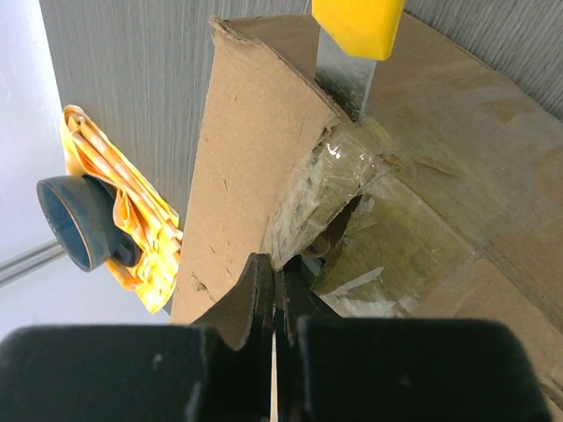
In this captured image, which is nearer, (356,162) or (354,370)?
(354,370)

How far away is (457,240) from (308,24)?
9.1 cm

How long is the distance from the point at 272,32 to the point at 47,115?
1.834ft

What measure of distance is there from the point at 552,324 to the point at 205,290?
6.71 inches

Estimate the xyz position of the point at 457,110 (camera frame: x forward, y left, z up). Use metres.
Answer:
(0.131, -0.063, 0.036)

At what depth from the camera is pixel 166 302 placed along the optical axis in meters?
0.58

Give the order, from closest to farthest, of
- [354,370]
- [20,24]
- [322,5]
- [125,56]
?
[354,370]
[322,5]
[125,56]
[20,24]

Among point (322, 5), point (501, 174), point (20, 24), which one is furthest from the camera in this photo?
point (20, 24)

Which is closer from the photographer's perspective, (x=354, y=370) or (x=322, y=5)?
(x=354, y=370)

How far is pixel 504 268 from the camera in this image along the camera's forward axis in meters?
0.09

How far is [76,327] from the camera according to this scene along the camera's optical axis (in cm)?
3.4

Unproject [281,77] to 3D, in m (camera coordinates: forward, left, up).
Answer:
(0.112, 0.000, 0.041)

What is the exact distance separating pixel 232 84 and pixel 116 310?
25.49 inches

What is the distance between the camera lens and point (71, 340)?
0.03 meters

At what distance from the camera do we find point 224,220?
17.0cm

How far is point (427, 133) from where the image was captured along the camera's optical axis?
11.5 centimetres

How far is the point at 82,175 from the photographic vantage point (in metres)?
0.51

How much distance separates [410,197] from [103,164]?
0.45m

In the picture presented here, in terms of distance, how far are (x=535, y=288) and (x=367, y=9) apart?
0.08m

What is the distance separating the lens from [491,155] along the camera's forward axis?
0.395 ft

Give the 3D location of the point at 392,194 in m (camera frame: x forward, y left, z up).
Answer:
(0.099, -0.030, 0.004)

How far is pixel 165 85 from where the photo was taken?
0.34 meters

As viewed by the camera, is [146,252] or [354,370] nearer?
[354,370]
